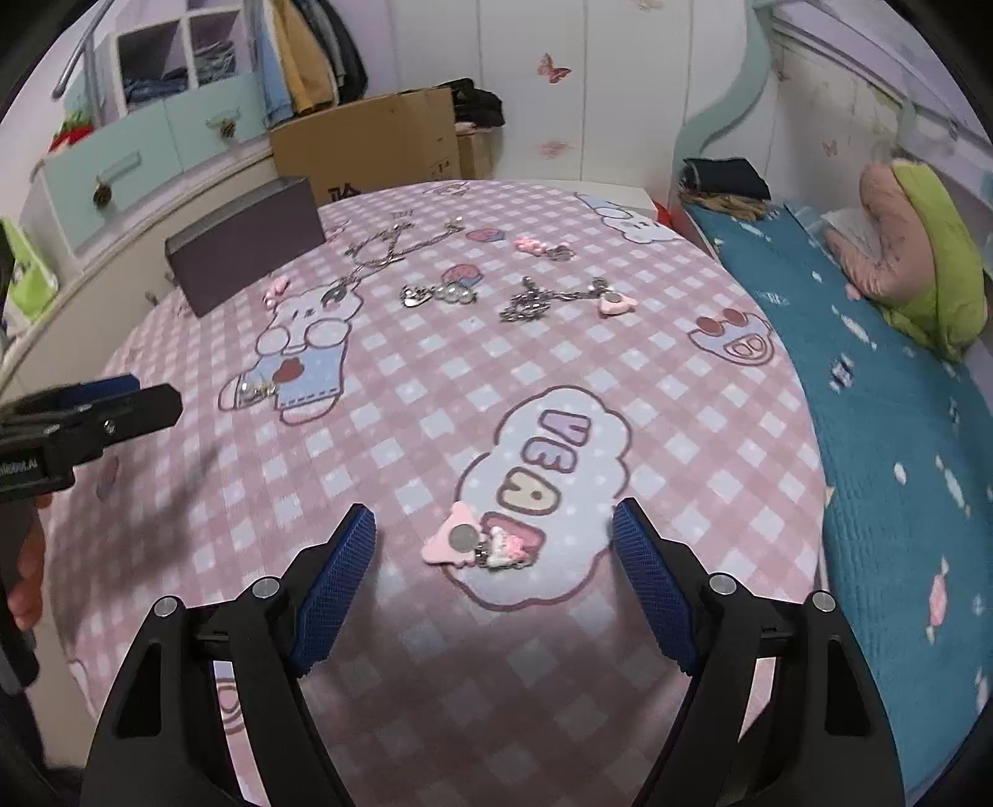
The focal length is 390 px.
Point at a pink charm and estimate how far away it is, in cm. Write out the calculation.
Pixel: (453, 544)
Endpoints: (439, 528), (475, 554)
Size in pixels = sqrt((475 - 439)**2 + (554 - 528)**2) = 44 px
True size ~ 1.5 cm
Distance = focal length * true size / size in pixels = 390 * 1.5 / 44 = 13.3 cm
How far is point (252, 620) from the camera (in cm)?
5.9
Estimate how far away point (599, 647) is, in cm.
9.8
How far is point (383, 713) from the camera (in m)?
0.087
